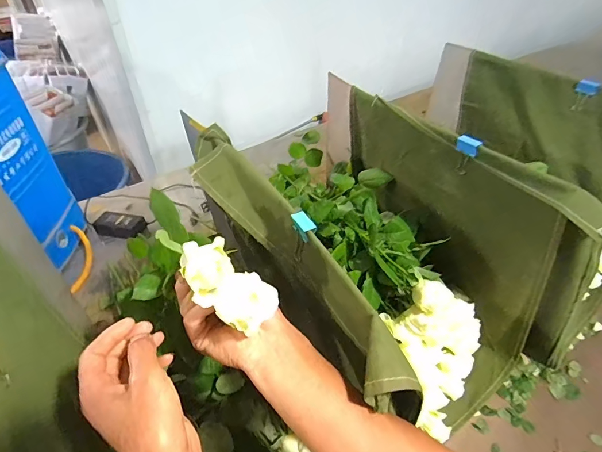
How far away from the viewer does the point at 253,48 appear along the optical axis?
4.266ft

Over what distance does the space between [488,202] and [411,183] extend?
0.149 metres

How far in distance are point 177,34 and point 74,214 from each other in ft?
2.193

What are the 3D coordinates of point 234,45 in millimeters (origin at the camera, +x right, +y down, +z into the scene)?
(-224, -606, 1286)

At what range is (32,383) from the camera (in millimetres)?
379

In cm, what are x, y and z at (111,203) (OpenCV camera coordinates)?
(-52.1, -6.3, 106.0)

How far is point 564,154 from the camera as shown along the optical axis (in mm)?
762

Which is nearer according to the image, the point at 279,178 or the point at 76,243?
the point at 279,178

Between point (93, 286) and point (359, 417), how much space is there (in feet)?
2.436

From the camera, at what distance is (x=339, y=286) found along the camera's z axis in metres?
0.368

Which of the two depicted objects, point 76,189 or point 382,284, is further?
point 76,189

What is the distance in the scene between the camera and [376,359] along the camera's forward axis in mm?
312

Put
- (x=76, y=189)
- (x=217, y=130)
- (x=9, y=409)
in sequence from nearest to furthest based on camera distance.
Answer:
(x=9, y=409) → (x=217, y=130) → (x=76, y=189)

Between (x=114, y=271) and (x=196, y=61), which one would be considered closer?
(x=114, y=271)

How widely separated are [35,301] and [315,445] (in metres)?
0.408

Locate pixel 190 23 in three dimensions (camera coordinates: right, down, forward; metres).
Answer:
(-0.352, -0.644, 1.224)

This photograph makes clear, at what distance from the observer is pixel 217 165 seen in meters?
0.532

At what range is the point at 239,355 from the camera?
0.338m

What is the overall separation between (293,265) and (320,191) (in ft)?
1.380

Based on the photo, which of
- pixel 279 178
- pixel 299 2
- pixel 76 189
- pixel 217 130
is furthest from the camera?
pixel 76 189

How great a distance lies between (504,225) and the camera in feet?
1.803

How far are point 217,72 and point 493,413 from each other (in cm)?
151.6

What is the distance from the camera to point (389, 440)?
1.026 ft
